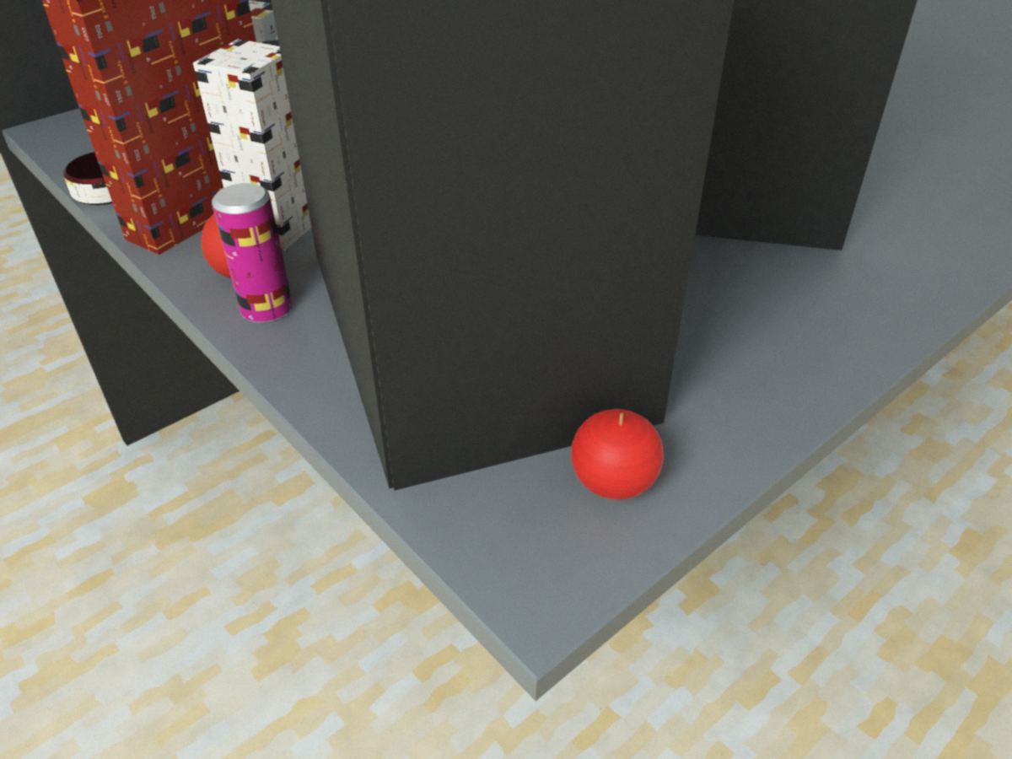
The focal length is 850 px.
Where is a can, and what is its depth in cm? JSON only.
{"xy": [253, 251], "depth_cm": 80.9}
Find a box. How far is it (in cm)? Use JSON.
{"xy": [255, 128], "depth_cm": 87.6}
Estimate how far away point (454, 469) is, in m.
0.706
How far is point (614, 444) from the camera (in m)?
0.650
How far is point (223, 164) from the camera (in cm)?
92.8
